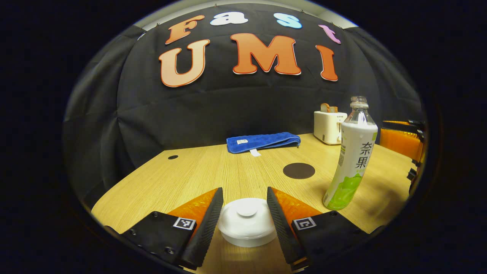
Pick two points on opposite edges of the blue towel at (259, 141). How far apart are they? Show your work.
Real span ≈ 34.7 cm
Edge pixels: (227, 146), (299, 137)
Span in pixels = √((299 − 227)² + (146 − 137)²) = 73 px
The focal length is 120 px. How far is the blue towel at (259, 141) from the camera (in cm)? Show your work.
Distance from the camera = focal length × real span ÷ span in pixels = 120 × 34.7 ÷ 73 = 57.0 cm
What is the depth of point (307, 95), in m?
0.54
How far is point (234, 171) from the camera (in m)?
0.38
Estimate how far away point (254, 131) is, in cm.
64.1
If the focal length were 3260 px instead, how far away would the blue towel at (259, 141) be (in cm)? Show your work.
Distance from the camera = focal length × real span ÷ span in pixels = 3260 × 34.7 ÷ 73 = 1549.6 cm
